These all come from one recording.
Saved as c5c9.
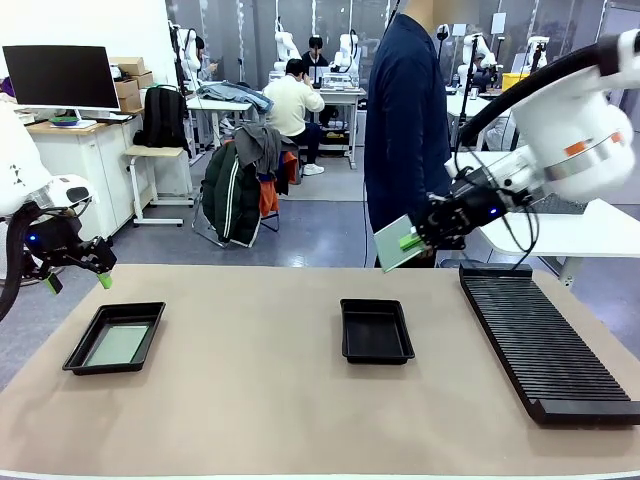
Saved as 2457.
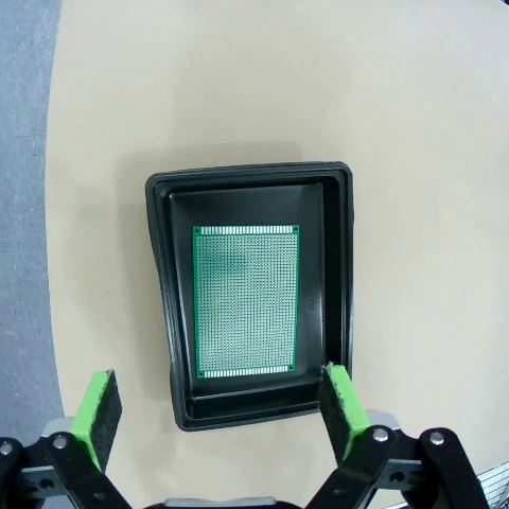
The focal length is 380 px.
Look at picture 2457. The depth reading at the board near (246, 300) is 28.4 cm.
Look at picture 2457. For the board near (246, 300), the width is 7.9 cm.
